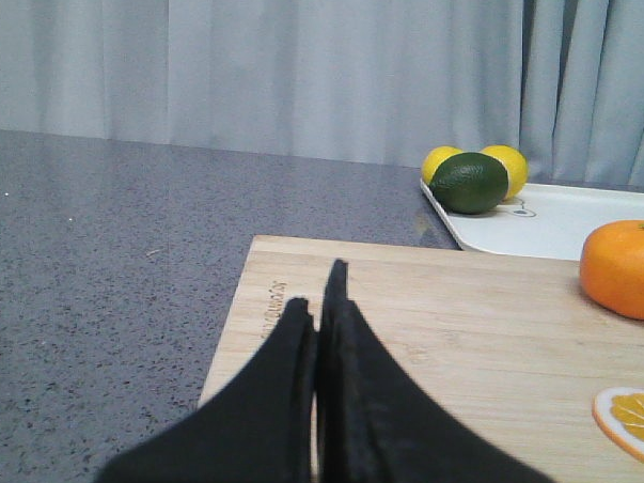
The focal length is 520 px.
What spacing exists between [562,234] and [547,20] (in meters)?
0.348

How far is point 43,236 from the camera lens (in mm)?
422

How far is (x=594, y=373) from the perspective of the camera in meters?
0.280

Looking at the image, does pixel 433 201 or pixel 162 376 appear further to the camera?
pixel 433 201

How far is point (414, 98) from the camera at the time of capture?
756mm

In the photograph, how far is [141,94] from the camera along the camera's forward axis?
73.9 cm

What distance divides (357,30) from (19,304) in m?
0.562

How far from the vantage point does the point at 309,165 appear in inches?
29.15

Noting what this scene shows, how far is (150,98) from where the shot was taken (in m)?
0.742

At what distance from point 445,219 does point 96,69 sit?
52.8 centimetres

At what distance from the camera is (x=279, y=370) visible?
8.8 cm

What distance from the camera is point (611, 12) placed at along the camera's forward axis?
72.8 cm

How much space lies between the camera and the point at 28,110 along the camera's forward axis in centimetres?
74.7

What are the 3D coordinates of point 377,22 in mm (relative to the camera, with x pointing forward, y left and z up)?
(713, -77, 302)

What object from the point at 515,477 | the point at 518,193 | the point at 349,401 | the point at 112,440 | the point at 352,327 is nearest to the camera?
the point at 515,477

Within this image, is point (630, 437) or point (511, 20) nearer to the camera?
point (630, 437)

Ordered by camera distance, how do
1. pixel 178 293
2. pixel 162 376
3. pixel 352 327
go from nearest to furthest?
pixel 352 327 < pixel 162 376 < pixel 178 293

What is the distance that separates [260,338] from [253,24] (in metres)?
0.554

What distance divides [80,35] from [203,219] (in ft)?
1.307

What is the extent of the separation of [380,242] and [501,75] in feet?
1.322

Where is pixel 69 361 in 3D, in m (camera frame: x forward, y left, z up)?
(0.275, 0.129, -0.061)

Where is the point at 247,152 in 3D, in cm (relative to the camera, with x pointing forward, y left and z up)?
(78.0, 11.2, 13.4)

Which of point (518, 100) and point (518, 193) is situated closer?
point (518, 193)
